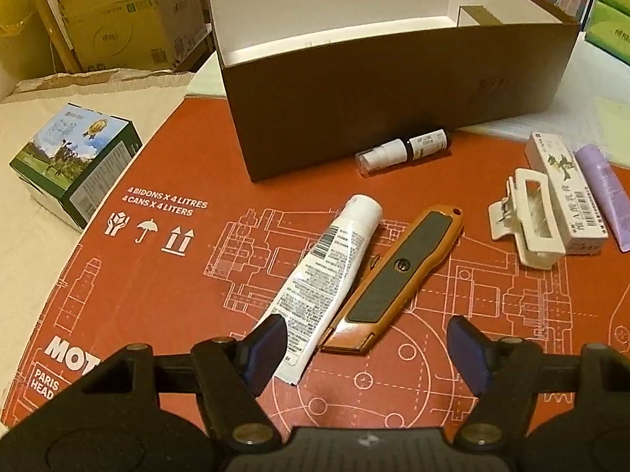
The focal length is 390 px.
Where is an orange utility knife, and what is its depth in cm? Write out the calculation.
Pixel: (425, 243)
Endpoints: (374, 266), (411, 297)
Span in pixels = √((411 - 374)² + (297 - 266)²) = 48 px
True span ≈ 3.3 cm
Distance = focal length · true span / span in pixels = 390 · 3.3 / 48 = 26.8 cm
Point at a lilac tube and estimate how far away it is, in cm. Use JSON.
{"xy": [623, 219], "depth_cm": 30.4}
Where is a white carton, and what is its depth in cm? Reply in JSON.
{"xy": [582, 229], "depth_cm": 27.7}
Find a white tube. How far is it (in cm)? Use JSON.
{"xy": [309, 300], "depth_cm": 25.3}
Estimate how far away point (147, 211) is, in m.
0.305
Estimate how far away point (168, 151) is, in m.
0.351
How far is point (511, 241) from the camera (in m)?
0.299
